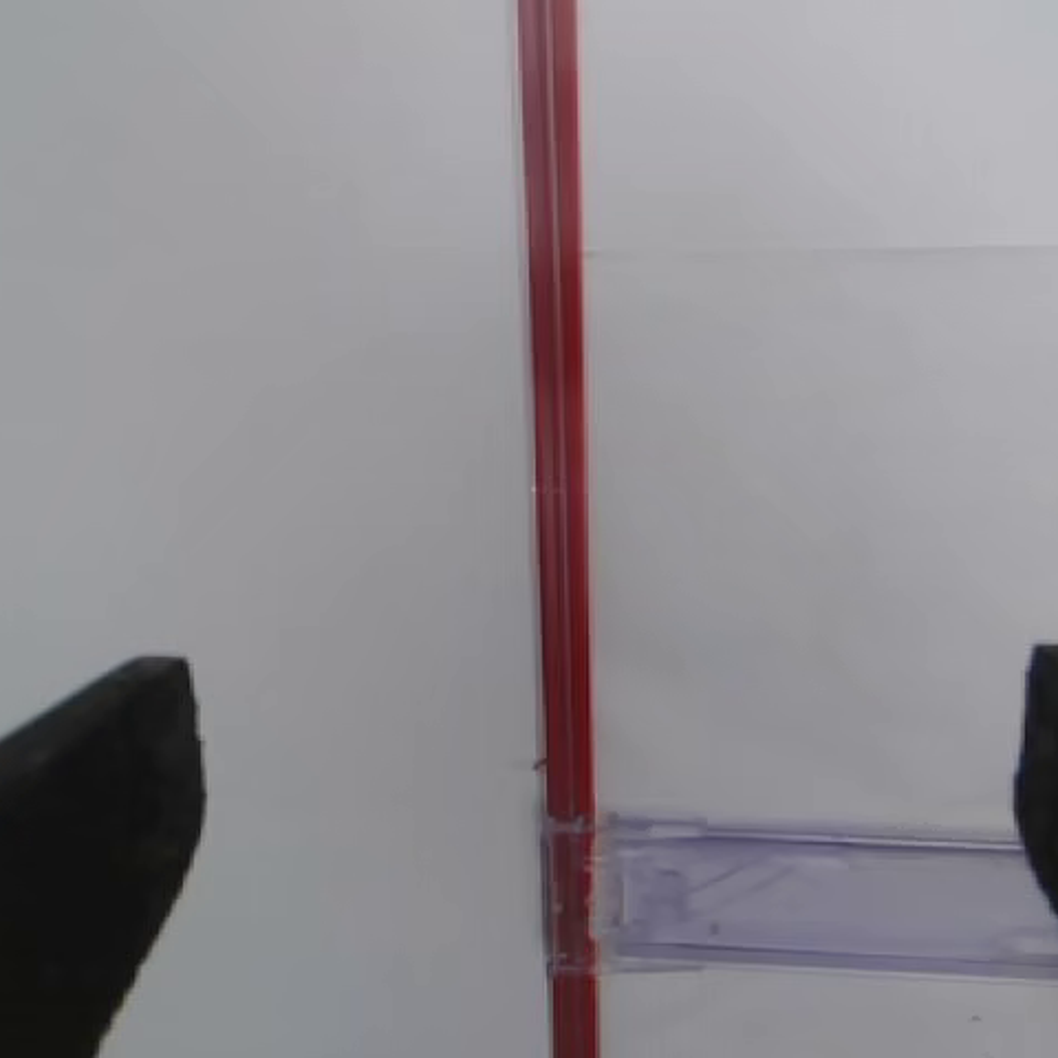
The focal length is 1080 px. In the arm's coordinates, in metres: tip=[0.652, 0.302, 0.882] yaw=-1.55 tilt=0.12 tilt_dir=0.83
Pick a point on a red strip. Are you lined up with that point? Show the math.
Red strip: at (574, 946)
Spot straight below the gripper: (646, 470)
Offset right in the picture ~ -0.016 m
Offset up in the picture ~ -0.119 m
Picture right, in the arm's axes = (cos(yaw), sin(yaw)) = (cos(-1.55), sin(-1.55)) = (0.021, -1.000)
Picture up, in the arm's axes = (-sin(yaw), cos(yaw)) = (1.000, 0.021)
Move = offset right * picture right + offset up * picture up = -0.016 * (0.021, -1.000) + (-0.119) * (1.000, 0.021) = (-0.119, 0.014) m
New position = tip + move = (0.652, 0.302) + (-0.119, 0.014) = (0.533, 0.316) m
Distance to move = sqrt((-0.119)**2 + 0.014**2) = 0.120 m
Lined up (within 0.02 m)? 0.120 >= 0.02, so no
